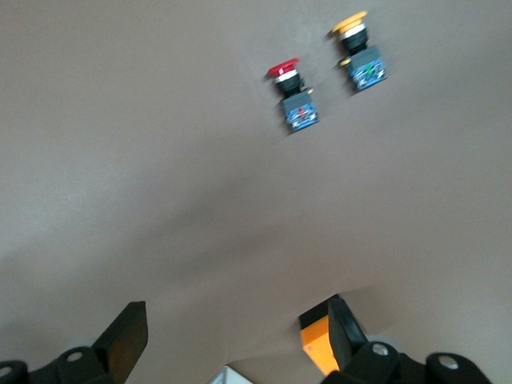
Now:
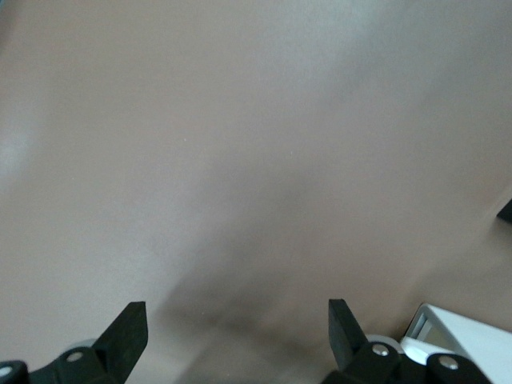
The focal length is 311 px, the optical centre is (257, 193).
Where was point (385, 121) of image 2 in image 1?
[235, 217]
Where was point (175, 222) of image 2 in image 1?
[35, 236]
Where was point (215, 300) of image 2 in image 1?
[53, 311]
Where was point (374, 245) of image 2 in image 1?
[201, 308]
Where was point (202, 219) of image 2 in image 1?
[61, 241]
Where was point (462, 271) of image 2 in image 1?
[264, 348]
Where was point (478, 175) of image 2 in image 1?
[294, 282]
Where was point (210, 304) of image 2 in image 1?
[47, 313]
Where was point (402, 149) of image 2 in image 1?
[242, 243]
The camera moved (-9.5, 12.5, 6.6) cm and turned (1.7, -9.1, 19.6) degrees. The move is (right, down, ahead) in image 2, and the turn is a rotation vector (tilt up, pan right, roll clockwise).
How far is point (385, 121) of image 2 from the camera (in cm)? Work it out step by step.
Same point in image 1: (235, 217)
Lens distortion: small
With the camera's turn undone = (235, 217) rotated by (-1.7, 9.1, -19.6) degrees = (295, 224)
Parallax in y = 224 - 121 = 103 px
Pixels from centre = 224 - 193 = 31 px
Depth = (focal length × move down - pixels from centre × move ahead) / parallax = (311 × 12.5 - 31 × 6.6) / 103 = (3887.5 - 204.6) / 103 = 3682.9 / 103 = 35.8 cm
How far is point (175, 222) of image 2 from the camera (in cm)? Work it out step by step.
Same point in image 1: (35, 236)
Lens distortion: small
With the camera's turn undone = (35, 236) rotated by (-1.7, 9.1, -19.6) degrees = (126, 300)
Parallax in y = 300 - 222 = 78 px
Pixels from centre = 300 - 193 = 107 px
Depth = (focal length × move down - pixels from centre × move ahead) / parallax = (311 × 12.5 - 107 × 6.6) / 78 = (3887.5 - 706.2) / 78 = 3181.3 / 78 = 40.8 cm
